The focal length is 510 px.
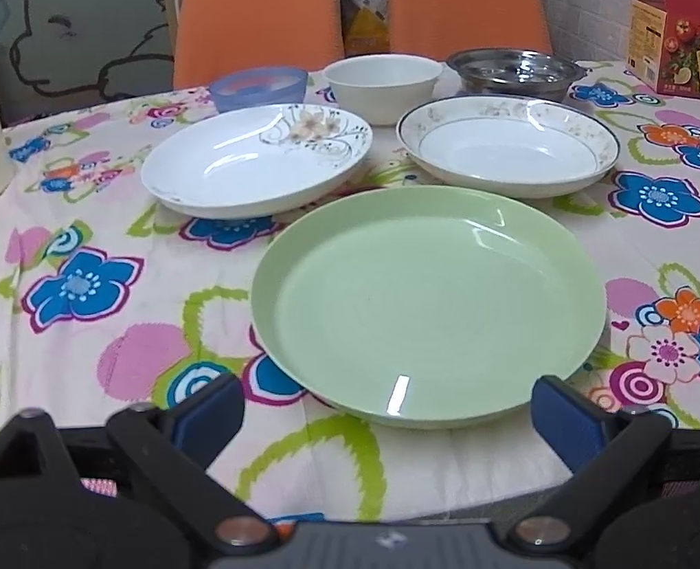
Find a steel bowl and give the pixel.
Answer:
(511,72)

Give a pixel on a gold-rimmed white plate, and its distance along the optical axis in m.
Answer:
(507, 144), 0.425 m

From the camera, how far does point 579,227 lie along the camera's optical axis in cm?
32.1

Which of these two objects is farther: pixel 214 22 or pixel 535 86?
pixel 214 22

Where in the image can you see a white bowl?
[384, 79]

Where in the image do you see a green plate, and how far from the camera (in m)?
(428, 306), 0.273 m

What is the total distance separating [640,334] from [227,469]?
0.215 m

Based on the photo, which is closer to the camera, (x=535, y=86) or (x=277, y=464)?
(x=277, y=464)

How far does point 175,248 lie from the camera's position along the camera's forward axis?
336mm

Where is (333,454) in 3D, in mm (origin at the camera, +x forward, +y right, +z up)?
(206, -8, -71)

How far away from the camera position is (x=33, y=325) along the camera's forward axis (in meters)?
0.280

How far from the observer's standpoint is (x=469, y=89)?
1.600 ft

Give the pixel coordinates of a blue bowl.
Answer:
[260,87]

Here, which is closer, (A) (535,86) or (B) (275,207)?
(B) (275,207)

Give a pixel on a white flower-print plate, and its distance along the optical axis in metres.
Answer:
[257,161], 0.425 metres

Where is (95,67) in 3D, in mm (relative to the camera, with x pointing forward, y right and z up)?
(1470, -881, 716)

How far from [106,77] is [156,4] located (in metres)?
0.308

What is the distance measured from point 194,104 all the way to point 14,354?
41.3cm

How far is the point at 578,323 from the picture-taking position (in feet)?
0.808

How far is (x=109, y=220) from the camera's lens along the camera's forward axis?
1.221ft

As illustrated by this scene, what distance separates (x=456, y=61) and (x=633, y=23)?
12.58 inches

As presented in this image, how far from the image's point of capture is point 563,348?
0.781 feet

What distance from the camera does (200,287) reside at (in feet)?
0.984
